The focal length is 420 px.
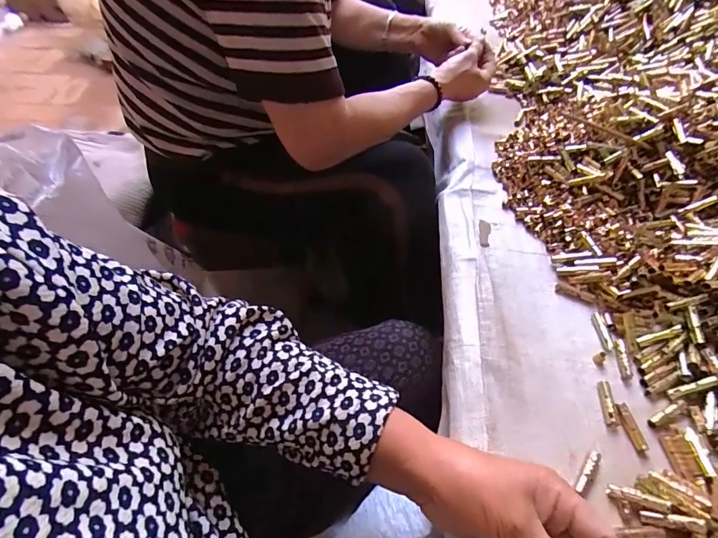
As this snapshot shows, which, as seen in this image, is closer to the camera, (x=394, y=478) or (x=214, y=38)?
(x=394, y=478)

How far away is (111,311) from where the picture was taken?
0.253 m

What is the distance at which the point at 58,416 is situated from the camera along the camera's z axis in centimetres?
21.6

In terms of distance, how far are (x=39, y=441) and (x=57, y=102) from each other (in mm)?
1296

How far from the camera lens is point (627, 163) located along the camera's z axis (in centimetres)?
50.5

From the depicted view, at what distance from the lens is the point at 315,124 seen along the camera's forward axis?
0.517 meters

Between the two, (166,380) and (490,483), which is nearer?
(490,483)

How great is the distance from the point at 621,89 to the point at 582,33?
0.652ft

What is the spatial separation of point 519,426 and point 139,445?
0.291m

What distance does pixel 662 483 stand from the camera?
12.72 inches

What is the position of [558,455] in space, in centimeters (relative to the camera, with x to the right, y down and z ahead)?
(16.2, 15.2, 34.2)

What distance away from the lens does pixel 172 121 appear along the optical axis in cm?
56.4

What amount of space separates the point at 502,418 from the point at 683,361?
0.585 feet

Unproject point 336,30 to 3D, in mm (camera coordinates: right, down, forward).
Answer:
(-41, -430, 750)

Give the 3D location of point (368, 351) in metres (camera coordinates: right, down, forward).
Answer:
(0.009, 0.088, 0.439)

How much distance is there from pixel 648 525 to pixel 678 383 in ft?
0.431

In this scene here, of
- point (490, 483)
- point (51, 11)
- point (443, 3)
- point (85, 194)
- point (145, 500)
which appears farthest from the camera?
point (51, 11)

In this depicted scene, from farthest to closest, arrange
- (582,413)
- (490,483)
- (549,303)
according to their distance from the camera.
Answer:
(549,303) > (582,413) > (490,483)

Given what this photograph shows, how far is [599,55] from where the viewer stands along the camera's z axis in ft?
2.316

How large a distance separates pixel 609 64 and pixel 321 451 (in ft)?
2.431

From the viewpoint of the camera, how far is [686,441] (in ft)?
1.140

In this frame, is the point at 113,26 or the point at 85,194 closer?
the point at 113,26

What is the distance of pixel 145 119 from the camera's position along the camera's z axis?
0.563 meters
